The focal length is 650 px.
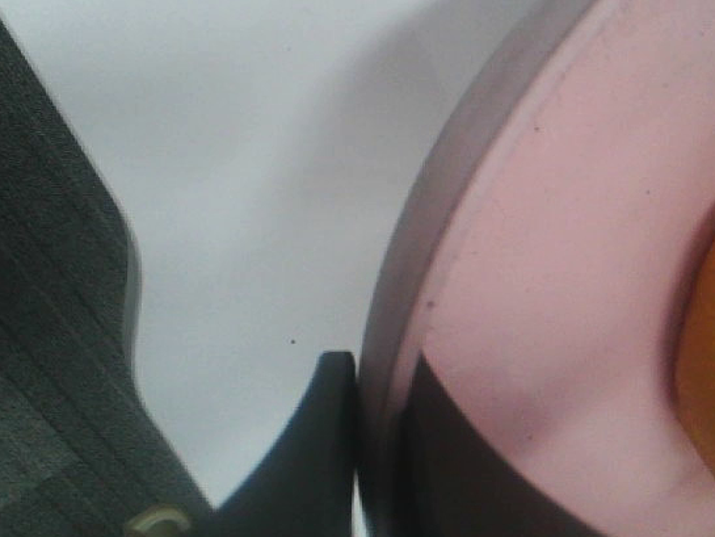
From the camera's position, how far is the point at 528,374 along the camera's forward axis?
13.2 cm

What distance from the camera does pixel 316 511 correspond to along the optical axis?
0.236ft

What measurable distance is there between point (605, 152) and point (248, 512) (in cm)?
8.6

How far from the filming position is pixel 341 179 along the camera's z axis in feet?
0.713

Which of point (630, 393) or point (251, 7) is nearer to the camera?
point (630, 393)

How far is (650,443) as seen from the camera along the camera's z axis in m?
0.155

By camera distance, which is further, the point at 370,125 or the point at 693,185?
the point at 370,125

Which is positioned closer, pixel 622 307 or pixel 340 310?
pixel 622 307

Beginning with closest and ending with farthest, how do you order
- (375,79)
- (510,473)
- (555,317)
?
(510,473) < (555,317) < (375,79)

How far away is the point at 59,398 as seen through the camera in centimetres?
104.8

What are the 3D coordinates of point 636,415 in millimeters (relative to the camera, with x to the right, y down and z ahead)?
(63, 33, 152)

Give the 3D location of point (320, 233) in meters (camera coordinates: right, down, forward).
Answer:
(-0.012, -0.012, 0.221)

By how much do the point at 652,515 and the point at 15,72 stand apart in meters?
0.931

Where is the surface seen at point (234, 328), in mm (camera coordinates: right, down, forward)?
(-41, 20, 218)

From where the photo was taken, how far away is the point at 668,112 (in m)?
0.120

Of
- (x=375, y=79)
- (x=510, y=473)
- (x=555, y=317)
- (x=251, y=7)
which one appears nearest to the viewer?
(x=510, y=473)

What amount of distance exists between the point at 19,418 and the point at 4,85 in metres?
0.503

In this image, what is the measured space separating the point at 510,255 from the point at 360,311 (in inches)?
4.97

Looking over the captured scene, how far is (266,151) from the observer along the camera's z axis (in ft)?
0.660

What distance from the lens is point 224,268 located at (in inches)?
8.22

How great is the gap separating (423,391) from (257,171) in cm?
12.1

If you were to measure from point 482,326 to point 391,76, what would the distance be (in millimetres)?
117

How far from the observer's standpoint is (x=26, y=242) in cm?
95.0
